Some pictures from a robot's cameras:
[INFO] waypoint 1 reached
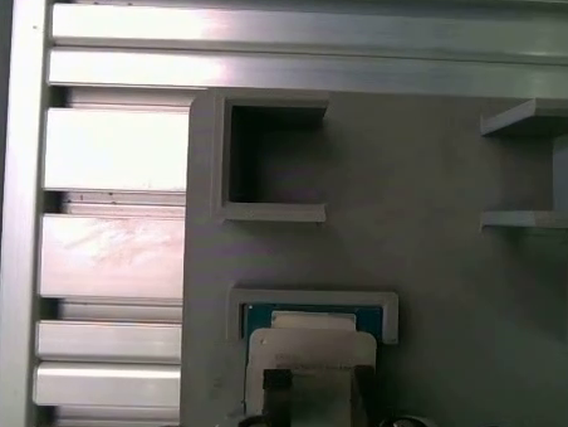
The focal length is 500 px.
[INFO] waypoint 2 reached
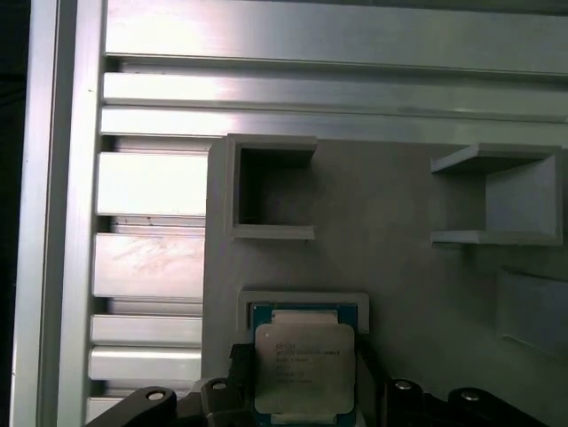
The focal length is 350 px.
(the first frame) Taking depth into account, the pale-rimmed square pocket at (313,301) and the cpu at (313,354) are 18 mm apart.
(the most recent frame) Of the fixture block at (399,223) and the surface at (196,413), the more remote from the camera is the fixture block at (399,223).
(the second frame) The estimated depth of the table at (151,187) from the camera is 174 mm.
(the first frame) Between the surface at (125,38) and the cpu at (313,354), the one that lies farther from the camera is the surface at (125,38).
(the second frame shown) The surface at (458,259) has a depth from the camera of 169 mm.
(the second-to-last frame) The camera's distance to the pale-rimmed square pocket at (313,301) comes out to 171 mm.
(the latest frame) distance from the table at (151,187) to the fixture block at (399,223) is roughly 122 mm
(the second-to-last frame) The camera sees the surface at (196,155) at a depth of 182 mm.
